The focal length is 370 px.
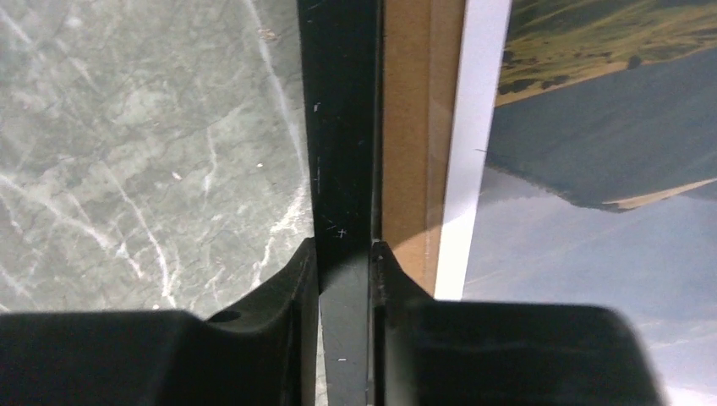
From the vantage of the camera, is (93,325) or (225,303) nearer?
(93,325)

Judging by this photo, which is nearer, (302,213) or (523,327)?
(523,327)

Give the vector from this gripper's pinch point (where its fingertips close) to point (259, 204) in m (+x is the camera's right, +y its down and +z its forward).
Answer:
(-0.038, -0.017, 0.000)

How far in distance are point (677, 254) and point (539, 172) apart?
0.07 meters

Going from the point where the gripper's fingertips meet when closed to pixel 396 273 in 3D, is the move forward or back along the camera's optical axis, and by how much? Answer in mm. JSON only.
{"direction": "back", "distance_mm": 45}

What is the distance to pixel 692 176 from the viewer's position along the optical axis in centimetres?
12.8

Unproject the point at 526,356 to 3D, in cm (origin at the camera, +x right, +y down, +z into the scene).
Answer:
(1.4, 1.3, 3.1)

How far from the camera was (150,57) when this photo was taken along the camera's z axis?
0.390 ft

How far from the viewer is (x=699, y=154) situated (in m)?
0.12

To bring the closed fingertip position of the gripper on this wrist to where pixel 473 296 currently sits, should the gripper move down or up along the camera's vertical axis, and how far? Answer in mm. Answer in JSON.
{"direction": "down", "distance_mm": 25}

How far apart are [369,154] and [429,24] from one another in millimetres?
41

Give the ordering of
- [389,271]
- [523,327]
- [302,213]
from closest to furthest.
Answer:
[523,327], [389,271], [302,213]

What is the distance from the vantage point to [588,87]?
11.3cm

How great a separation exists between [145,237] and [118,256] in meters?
0.02

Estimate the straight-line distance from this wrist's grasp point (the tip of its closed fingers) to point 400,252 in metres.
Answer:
0.02

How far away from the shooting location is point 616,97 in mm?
115

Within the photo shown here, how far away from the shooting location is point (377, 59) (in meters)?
0.10

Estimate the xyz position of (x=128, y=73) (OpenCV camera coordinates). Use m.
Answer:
(-0.079, -0.043, 0.122)

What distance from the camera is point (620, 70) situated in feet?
0.36

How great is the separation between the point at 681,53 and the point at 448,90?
0.223 ft

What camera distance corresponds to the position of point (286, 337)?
8.2 centimetres

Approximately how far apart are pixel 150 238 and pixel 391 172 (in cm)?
11.2

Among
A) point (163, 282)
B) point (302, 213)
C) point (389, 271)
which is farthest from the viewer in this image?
point (163, 282)

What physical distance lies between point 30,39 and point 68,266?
0.11 m

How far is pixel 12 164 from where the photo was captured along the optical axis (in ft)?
0.47

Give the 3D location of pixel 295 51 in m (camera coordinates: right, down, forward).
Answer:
(-0.022, -0.047, 0.115)
